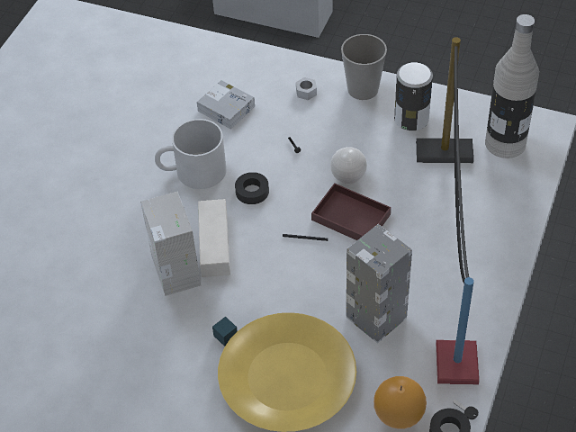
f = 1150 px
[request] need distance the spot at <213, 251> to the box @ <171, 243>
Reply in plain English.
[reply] 0.4ft
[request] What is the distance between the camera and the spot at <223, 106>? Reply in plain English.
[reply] 7.3ft or so.
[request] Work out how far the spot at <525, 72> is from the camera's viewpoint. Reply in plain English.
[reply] 6.5ft from the camera.
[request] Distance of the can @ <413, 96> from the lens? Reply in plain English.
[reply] Somewhere near 6.9ft.
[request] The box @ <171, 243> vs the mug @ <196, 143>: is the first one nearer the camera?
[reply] Yes
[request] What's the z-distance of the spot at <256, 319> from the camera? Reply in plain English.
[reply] 6.2ft or so.
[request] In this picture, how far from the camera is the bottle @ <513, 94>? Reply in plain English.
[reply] 6.6ft.
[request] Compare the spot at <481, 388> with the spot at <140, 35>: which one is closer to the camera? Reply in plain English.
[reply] The spot at <481, 388> is closest.
